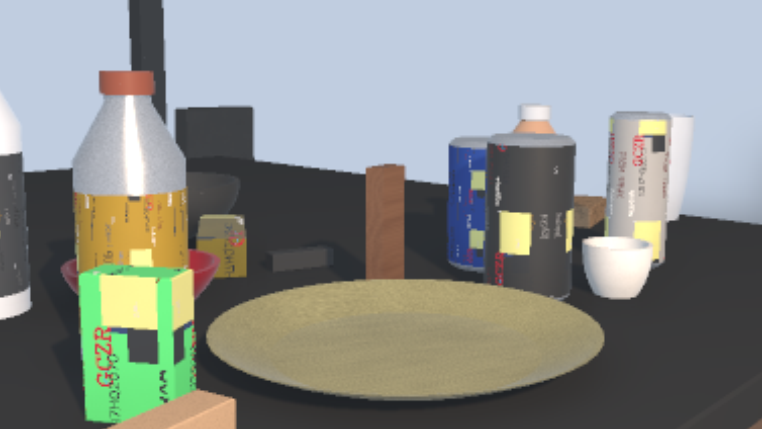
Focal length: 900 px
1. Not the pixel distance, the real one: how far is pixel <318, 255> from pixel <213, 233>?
0.09 metres
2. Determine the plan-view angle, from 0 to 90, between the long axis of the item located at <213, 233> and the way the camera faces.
10 degrees
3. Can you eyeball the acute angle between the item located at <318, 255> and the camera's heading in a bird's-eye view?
62 degrees
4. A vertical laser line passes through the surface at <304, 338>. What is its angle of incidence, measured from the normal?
1 degree
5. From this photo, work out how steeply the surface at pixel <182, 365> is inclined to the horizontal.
90 degrees
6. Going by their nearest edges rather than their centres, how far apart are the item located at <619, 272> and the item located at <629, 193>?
0.06 metres
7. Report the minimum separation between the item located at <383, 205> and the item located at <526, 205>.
0.06 metres
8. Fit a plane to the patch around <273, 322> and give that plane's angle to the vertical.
67 degrees
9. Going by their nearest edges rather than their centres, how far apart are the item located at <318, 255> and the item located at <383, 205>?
0.09 metres
